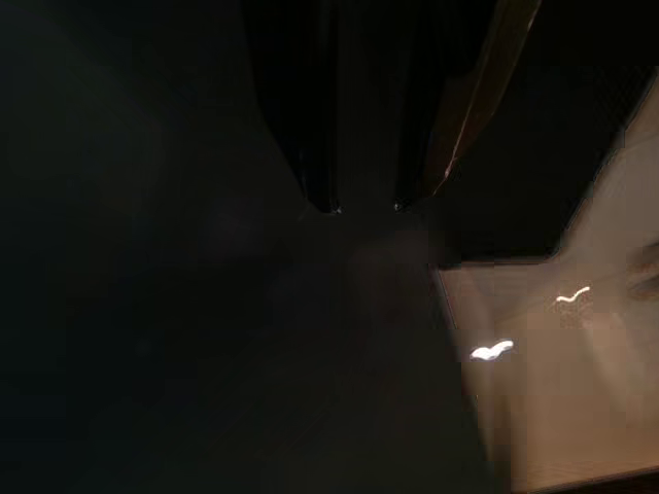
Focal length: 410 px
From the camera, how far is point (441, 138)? 0.076 m
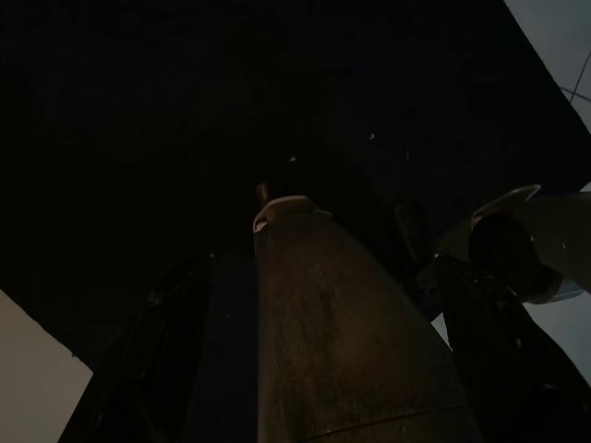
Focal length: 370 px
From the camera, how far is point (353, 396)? 0.101 m
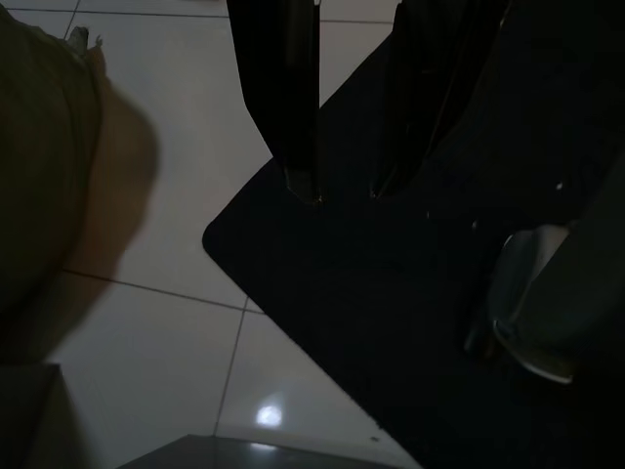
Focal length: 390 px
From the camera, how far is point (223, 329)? 0.582 m
